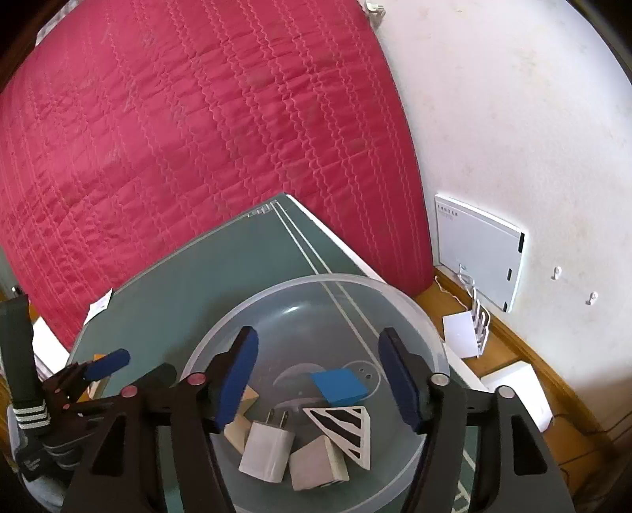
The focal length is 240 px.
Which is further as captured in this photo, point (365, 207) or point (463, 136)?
point (365, 207)

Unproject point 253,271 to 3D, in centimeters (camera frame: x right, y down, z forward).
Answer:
(-9.9, 0.8, 37.4)

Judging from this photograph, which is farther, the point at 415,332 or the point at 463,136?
the point at 463,136

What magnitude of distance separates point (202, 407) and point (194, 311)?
31.7 cm

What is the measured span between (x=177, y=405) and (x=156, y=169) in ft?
2.319

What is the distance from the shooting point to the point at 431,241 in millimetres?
979

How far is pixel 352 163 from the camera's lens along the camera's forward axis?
0.717 m

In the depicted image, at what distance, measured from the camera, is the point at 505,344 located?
700mm

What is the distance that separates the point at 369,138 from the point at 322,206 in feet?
0.913

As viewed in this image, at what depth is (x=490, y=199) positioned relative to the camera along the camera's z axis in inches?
22.62

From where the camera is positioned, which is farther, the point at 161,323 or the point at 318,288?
the point at 161,323

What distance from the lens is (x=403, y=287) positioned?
3.370 ft

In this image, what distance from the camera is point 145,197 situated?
1.839 ft

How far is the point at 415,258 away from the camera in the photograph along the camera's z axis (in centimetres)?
98.0

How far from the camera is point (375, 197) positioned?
794 mm

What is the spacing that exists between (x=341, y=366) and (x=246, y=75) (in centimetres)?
72.8

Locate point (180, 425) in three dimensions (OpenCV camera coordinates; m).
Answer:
(-0.039, 0.045, 0.050)
